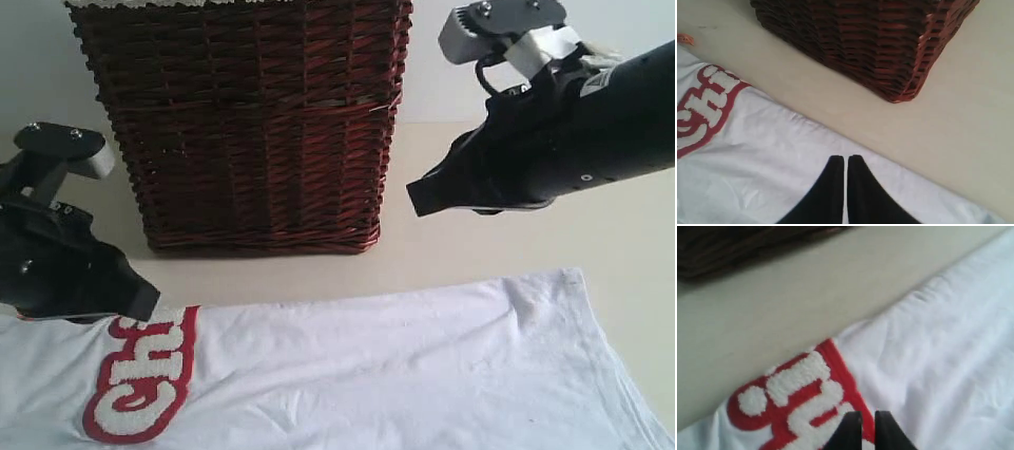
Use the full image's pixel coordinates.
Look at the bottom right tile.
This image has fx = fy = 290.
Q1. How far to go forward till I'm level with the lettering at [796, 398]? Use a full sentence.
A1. Along where the gripper points, the separation between its tips and the lettering at [796, 398] is 10.7 cm.

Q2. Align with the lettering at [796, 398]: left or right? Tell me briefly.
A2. The lettering at [796, 398] lies to the gripper's left.

